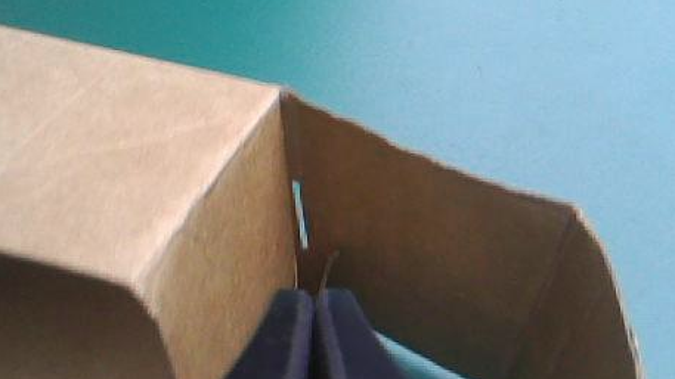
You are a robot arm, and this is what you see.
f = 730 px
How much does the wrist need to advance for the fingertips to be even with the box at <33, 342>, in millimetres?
234 mm

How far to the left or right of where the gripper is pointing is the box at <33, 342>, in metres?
Left 0.149 m

